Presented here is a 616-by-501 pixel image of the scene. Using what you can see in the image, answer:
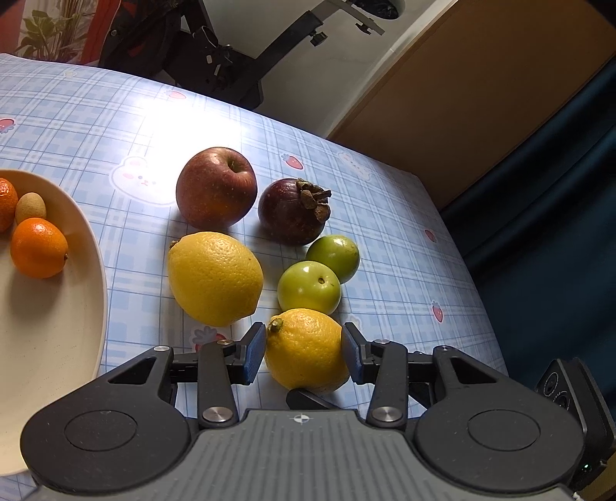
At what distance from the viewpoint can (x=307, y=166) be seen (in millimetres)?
364

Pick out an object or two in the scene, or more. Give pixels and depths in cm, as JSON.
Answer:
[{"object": "table", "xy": [404, 247], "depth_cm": 39.2}, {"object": "plate", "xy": [83, 308], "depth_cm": 13.2}, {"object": "green fruits", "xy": [309, 287], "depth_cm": 20.4}]

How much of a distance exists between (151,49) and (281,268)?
3.372 feet

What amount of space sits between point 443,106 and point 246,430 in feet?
2.054

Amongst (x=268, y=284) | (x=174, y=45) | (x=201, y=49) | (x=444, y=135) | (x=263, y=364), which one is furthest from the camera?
(x=174, y=45)

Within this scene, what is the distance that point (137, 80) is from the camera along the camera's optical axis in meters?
0.278

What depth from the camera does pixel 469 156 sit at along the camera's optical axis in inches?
21.18

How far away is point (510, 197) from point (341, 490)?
0.695 metres

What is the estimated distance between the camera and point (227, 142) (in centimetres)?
30.2

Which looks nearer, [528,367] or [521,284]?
[528,367]

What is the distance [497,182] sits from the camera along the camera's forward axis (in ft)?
1.753

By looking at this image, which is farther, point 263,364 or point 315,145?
point 315,145

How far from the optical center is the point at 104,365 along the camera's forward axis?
5.28 inches

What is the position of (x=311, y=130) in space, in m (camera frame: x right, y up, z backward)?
(0.040, 0.577, -1.183)

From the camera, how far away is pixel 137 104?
0.834 feet

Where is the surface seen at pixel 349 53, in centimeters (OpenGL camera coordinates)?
(18.2, 81.0, -90.0)

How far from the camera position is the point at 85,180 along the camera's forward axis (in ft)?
0.590
